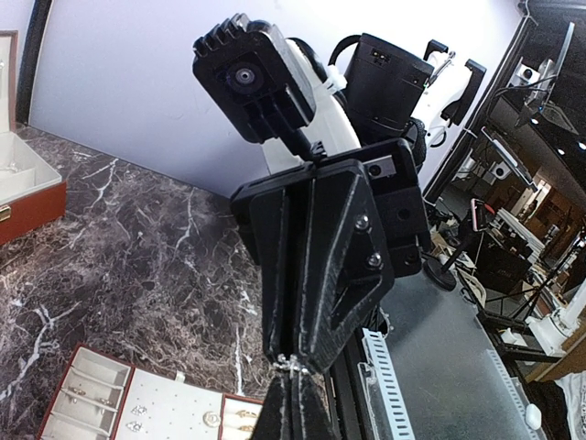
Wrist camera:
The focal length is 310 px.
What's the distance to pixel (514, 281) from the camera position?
Close to 297.1 centimetres.
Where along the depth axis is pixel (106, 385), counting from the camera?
It's roughly 22.1 centimetres from the lens.
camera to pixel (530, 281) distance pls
Pixel (530, 281) sits about 325.0 centimetres away.
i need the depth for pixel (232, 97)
About 11.9 centimetres.
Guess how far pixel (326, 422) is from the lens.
Close to 6.4 centimetres.
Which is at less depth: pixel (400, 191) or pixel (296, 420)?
Pixel (296, 420), it seems.
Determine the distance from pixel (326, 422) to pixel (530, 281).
About 461.6 centimetres.
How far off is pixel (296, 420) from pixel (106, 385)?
approx 24.4 centimetres
